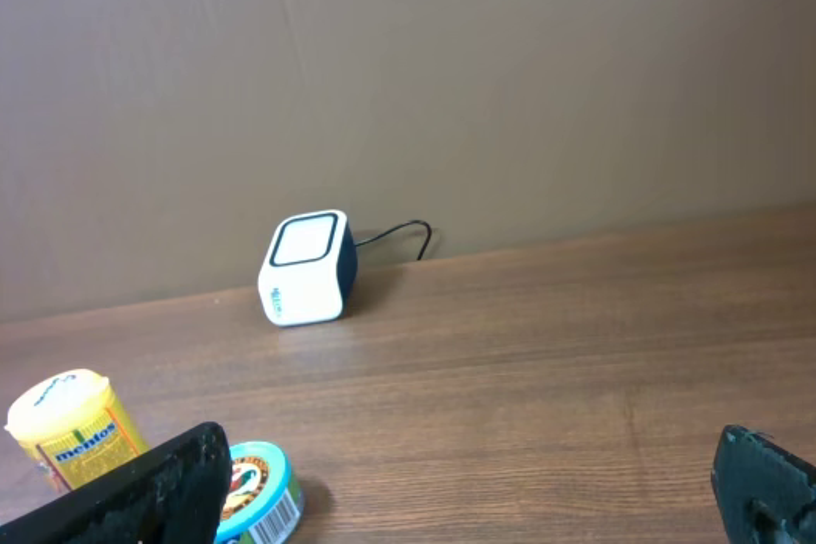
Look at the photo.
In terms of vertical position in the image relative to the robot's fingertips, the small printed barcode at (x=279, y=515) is further down.
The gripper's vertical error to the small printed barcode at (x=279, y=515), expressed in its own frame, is 0.187m down.
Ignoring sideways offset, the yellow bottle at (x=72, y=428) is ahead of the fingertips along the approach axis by 0.170m.
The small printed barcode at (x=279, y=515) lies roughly 0.257m from the fingertips.
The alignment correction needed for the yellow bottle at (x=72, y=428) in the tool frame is 0.255m left and 0.155m down.
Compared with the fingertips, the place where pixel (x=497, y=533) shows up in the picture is lower.
